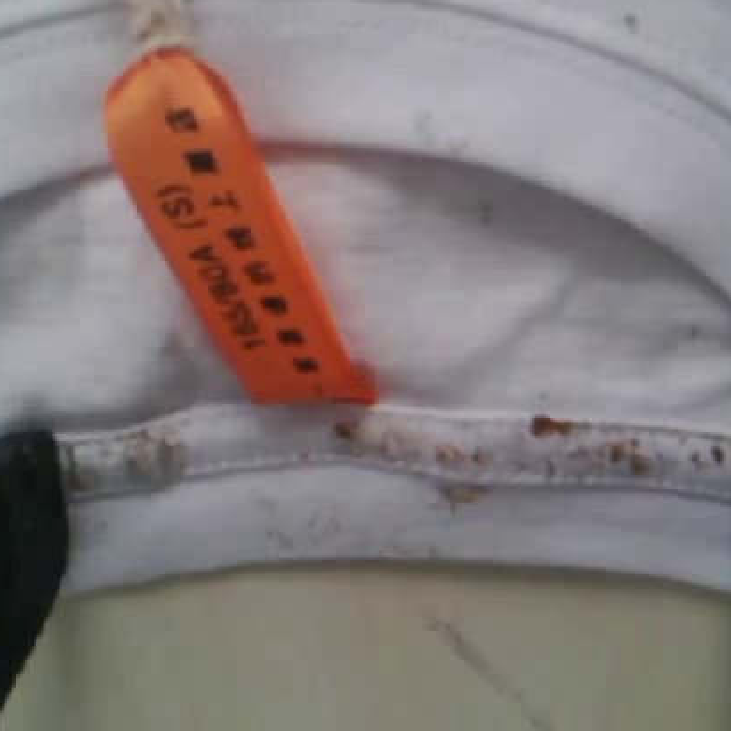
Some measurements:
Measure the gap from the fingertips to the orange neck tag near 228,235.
Estimated at 4.9 centimetres.
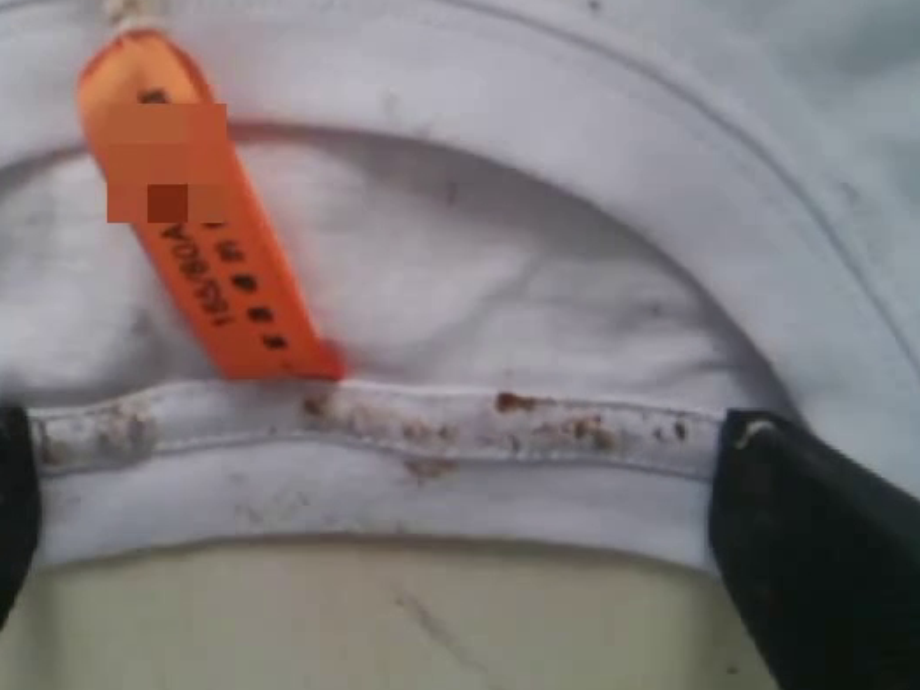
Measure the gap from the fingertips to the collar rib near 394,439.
Estimated at 1.1 centimetres.
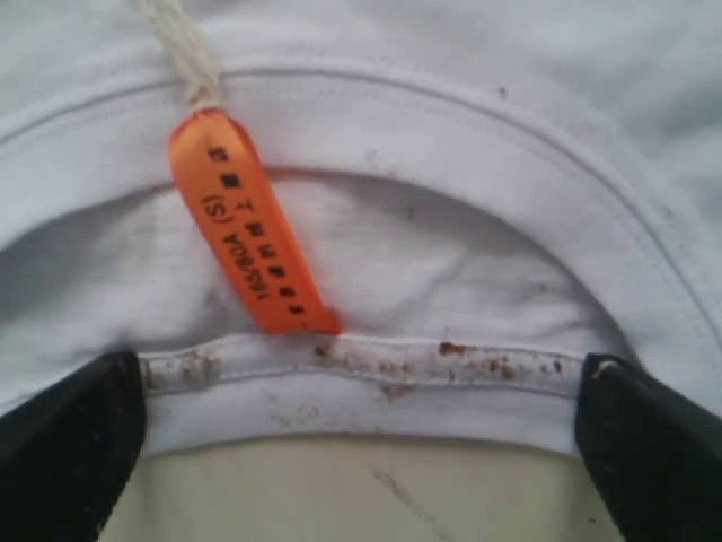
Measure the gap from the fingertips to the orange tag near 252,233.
Estimated at 4.7 centimetres.
